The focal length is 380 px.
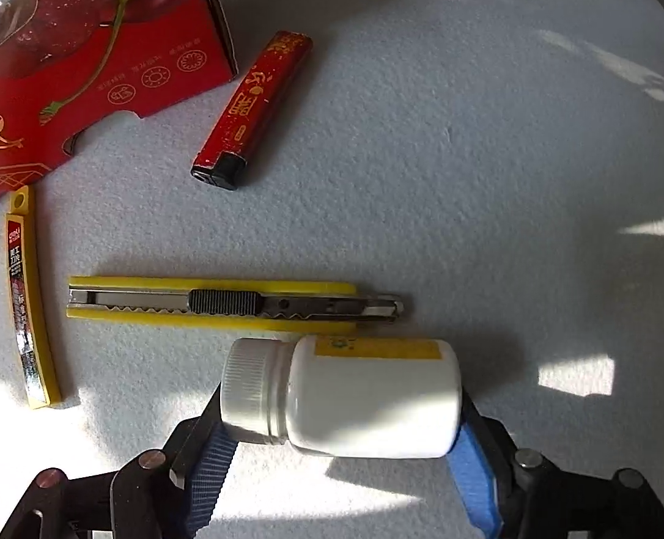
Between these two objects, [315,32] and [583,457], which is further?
[315,32]

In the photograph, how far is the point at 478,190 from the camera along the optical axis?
0.137m

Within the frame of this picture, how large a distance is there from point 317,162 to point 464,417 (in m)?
0.102

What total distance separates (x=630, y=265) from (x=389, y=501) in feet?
0.476

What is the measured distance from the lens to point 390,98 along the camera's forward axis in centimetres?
14.4

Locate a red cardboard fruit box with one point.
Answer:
(12, 117)

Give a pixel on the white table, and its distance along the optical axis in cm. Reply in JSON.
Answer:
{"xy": [471, 117], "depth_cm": 14.3}

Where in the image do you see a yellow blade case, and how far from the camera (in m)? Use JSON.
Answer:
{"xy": [27, 300], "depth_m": 0.121}

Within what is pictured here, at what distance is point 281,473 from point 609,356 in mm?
141

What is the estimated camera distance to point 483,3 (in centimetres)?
15.8

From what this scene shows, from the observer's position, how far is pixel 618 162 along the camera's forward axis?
14.1 cm

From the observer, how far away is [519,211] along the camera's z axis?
5.33 inches

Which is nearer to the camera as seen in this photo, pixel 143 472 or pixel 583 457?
pixel 143 472

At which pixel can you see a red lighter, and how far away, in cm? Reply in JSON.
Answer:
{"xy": [250, 112], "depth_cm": 13.2}

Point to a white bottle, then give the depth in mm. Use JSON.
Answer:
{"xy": [361, 393], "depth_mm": 90}

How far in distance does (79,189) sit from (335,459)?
0.509 ft

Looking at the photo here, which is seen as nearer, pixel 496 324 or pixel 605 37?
pixel 496 324

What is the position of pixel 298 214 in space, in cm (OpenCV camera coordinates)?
(-1.2, -2.0, 13.5)

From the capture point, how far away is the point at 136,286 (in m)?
0.122

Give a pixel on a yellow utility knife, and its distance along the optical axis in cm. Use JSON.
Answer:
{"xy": [232, 300], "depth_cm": 12.0}

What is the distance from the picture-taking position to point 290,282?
0.125m

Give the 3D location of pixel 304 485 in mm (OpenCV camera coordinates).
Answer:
(-10, 76, 117)

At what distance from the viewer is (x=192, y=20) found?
0.103 m
